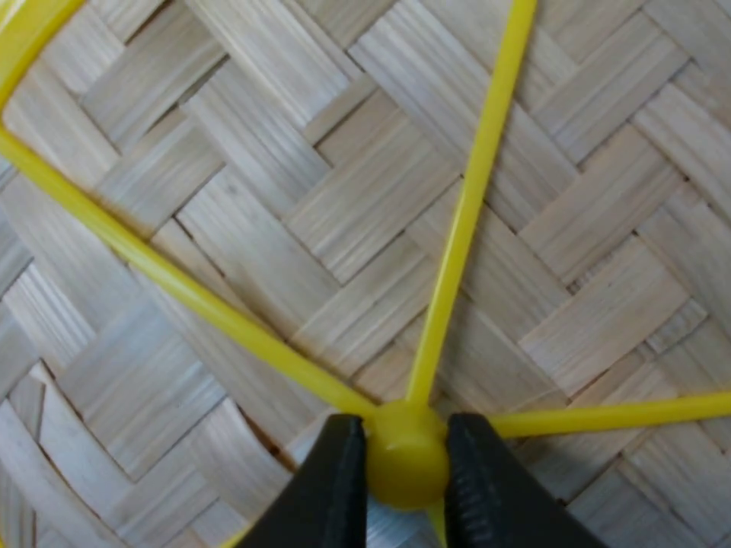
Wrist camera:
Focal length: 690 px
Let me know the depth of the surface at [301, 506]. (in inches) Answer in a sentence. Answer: It's about 3.4 in away.
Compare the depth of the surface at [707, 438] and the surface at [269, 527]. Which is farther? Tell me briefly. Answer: Probably the surface at [707, 438].
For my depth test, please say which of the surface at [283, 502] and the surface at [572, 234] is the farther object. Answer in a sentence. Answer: I'd go with the surface at [572, 234].
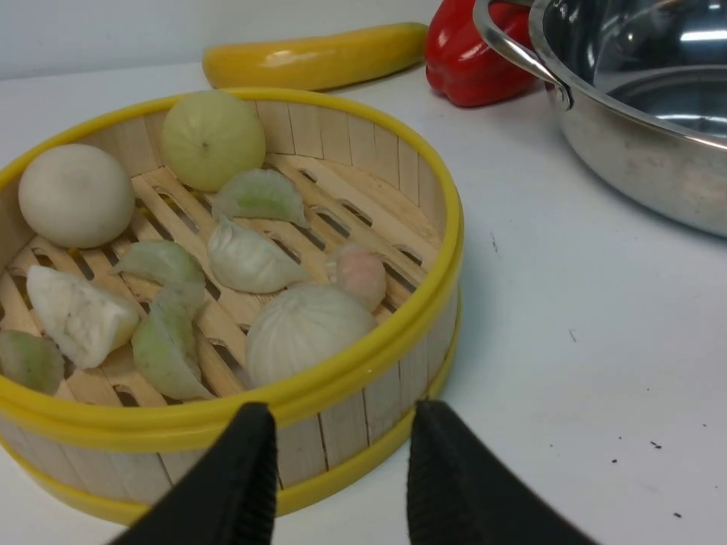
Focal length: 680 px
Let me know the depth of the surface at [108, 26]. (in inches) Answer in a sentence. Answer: It's about 20.6 in away.
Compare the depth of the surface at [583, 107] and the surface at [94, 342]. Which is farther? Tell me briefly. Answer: Probably the surface at [583, 107].
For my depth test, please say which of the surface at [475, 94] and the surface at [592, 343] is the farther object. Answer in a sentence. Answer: I'd go with the surface at [475, 94].
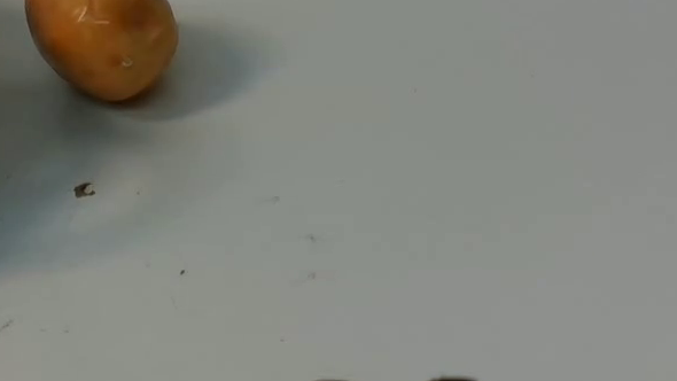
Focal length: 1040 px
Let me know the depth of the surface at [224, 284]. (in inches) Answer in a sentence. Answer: It's about 14.5 in away.
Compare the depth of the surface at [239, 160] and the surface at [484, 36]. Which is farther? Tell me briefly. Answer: Probably the surface at [484, 36].
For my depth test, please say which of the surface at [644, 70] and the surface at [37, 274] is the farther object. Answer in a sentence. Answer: I'd go with the surface at [644, 70].
